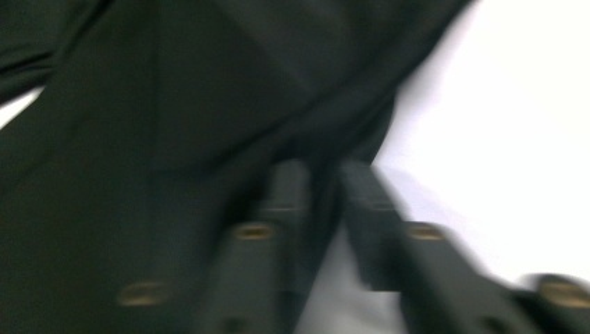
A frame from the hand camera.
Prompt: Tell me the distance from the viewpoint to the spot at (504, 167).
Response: 0.124 metres

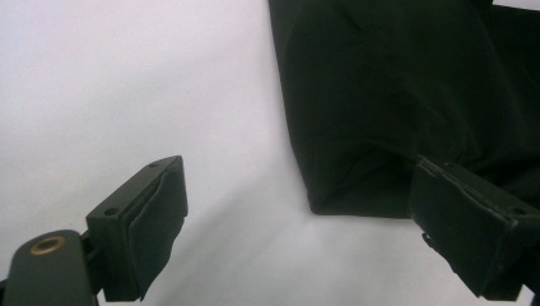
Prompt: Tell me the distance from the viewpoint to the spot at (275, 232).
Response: 0.137 metres

